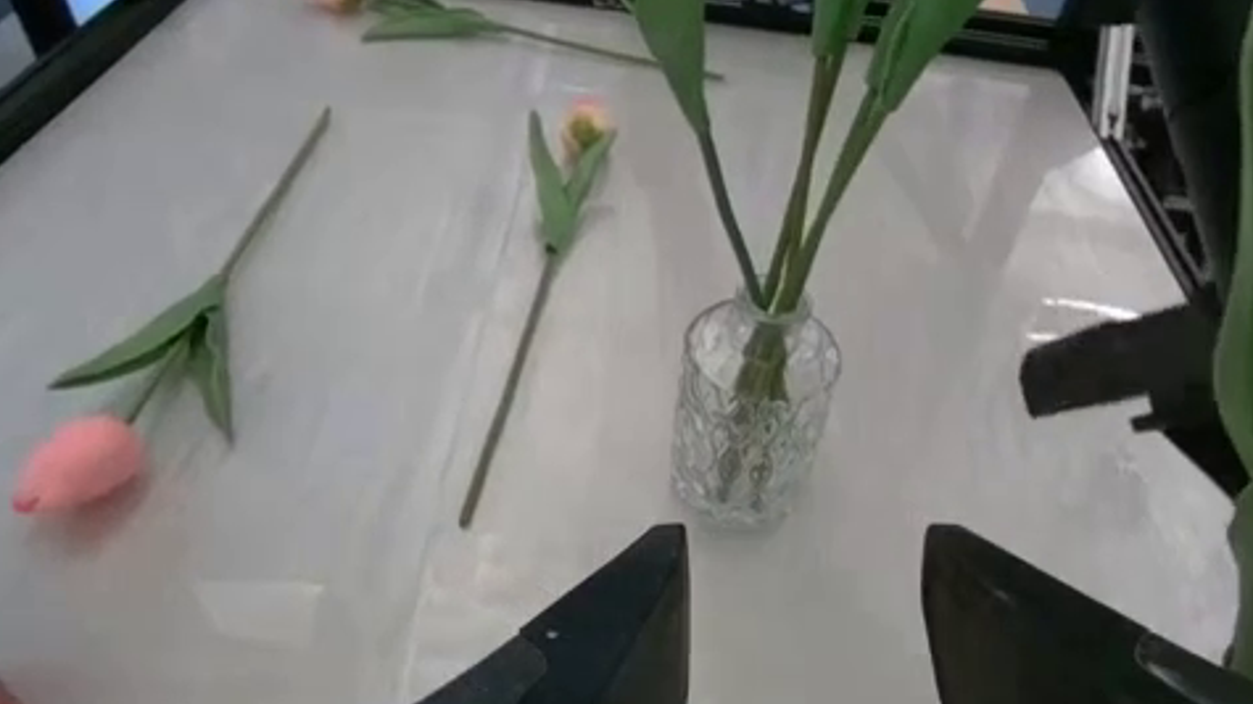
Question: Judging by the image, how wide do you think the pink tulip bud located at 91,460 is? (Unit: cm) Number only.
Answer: 3.1

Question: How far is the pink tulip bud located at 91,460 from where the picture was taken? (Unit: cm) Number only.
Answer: 32.8

